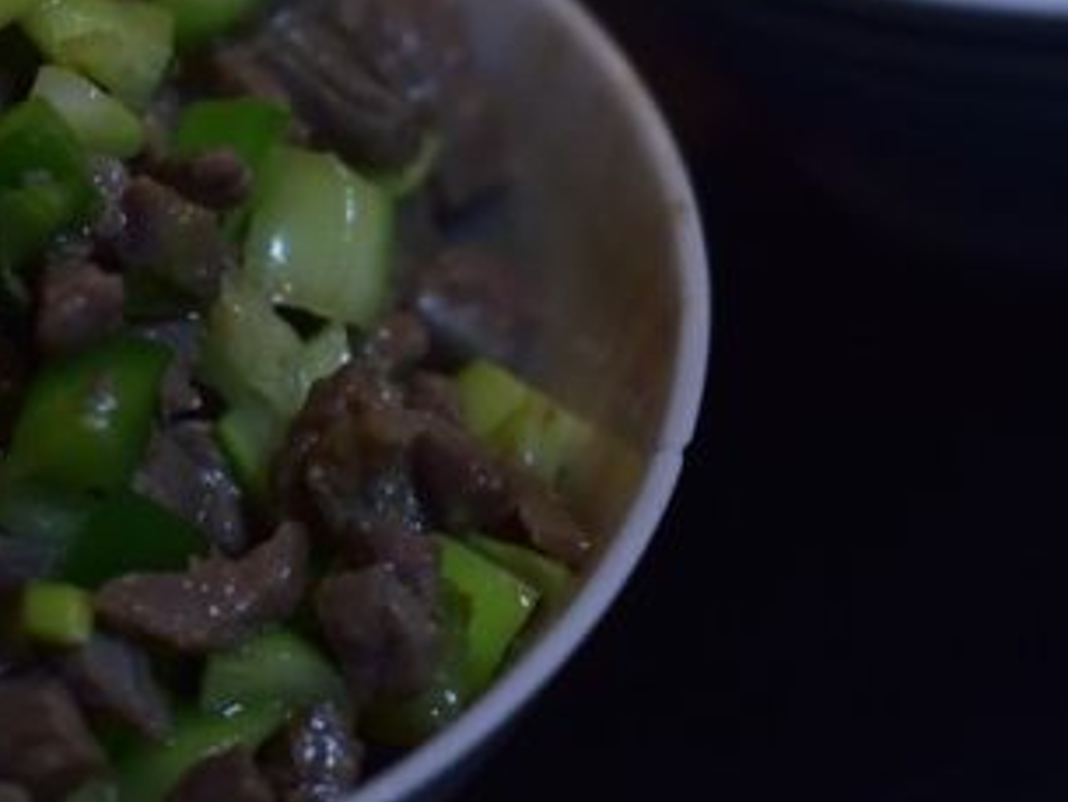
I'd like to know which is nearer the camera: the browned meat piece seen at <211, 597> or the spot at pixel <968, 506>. browned meat piece seen at <211, 597>
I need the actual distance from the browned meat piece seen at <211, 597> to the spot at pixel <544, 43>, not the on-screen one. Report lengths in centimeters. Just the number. 9.7
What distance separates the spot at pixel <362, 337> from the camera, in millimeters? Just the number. 476
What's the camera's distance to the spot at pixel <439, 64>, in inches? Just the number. 20.0
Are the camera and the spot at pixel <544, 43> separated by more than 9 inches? yes
